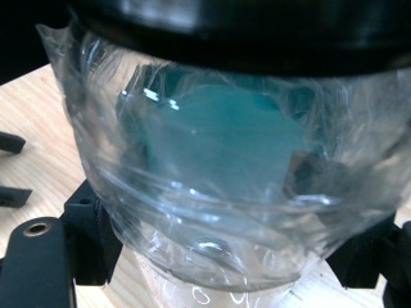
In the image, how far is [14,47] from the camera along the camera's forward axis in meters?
0.968

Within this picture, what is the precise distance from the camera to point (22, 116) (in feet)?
1.355

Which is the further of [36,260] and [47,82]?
[47,82]

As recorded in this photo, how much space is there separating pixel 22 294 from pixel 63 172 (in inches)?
12.91

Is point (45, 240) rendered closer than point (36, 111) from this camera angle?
Yes

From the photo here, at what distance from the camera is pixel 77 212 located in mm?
68

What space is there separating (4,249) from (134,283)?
14.0 cm

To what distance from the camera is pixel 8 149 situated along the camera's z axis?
34.7cm

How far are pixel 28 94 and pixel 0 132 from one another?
14.5cm

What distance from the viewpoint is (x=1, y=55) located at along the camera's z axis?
94.2 cm

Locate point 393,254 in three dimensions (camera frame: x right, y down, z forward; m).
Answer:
(0.044, 0.023, 0.067)

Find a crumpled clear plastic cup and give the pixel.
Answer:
[241,186]

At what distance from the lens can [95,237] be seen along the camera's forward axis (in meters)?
0.069

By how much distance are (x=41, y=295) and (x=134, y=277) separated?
0.230 m

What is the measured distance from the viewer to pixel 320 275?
259mm

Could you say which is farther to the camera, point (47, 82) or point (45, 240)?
point (47, 82)

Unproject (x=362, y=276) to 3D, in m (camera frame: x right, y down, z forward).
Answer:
(0.041, 0.032, 0.074)

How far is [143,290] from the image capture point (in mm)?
246
